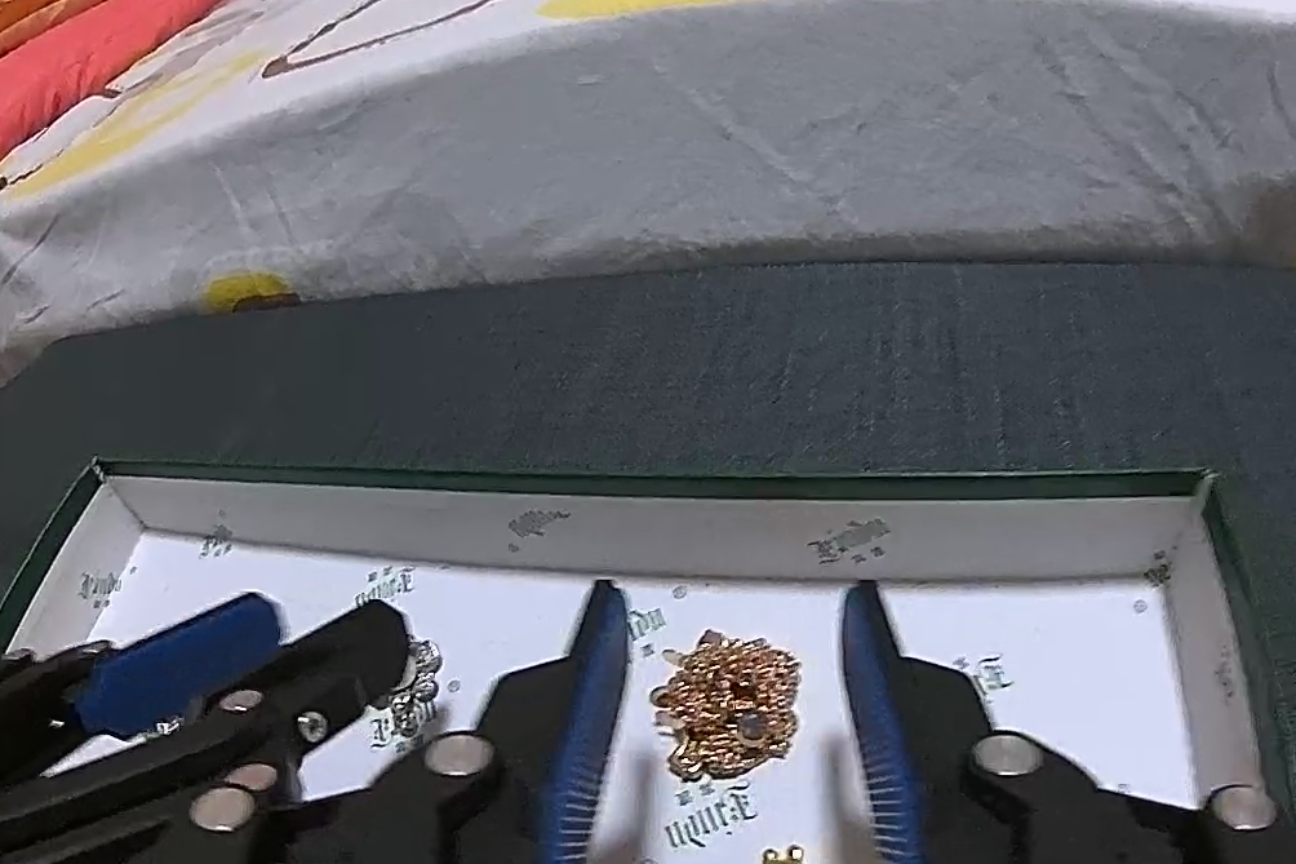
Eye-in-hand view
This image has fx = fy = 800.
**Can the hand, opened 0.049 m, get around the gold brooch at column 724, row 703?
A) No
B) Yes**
B

